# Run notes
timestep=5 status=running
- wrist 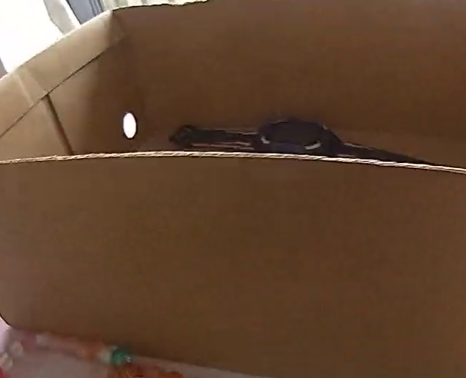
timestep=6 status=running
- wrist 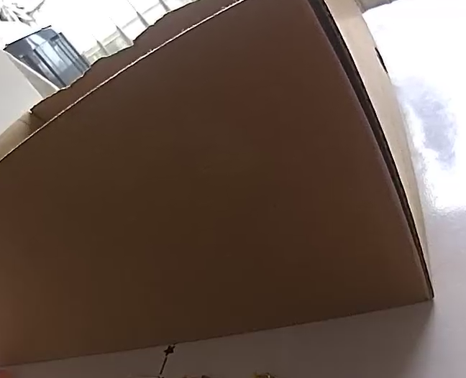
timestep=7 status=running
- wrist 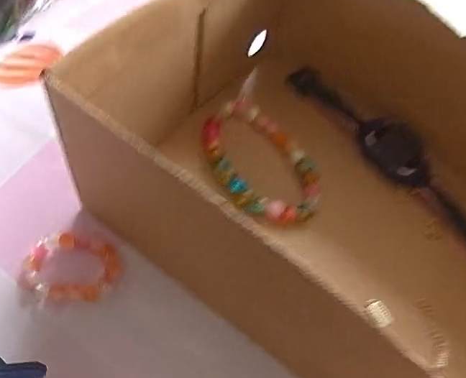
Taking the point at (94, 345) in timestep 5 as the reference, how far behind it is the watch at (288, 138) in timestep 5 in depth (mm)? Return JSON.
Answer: {"answer_mm": 112}
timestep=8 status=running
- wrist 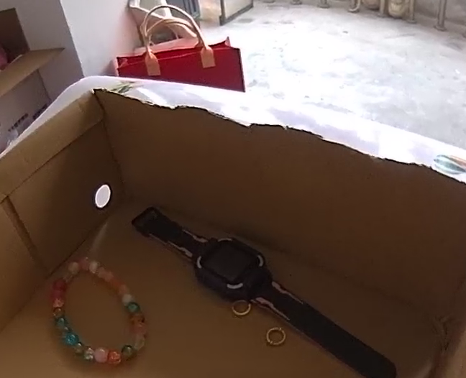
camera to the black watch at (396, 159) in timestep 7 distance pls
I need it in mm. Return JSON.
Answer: {"answer_mm": 283}
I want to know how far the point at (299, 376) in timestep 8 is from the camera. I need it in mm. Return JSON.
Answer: {"answer_mm": 231}
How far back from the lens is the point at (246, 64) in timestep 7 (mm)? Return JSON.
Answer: {"answer_mm": 315}
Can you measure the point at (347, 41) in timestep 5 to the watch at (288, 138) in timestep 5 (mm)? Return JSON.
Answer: {"answer_mm": 76}
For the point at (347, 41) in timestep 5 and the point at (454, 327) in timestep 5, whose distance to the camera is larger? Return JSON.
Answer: {"answer": "point at (347, 41) in timestep 5"}
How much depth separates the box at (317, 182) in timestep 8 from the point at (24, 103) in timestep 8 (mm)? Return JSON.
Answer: {"answer_mm": 849}
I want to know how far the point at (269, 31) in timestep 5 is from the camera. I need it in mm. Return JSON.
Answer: {"answer_mm": 281}
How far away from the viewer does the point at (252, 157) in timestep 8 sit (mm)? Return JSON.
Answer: {"answer_mm": 255}
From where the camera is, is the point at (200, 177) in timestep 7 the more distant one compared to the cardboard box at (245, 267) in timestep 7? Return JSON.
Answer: {"answer": true}
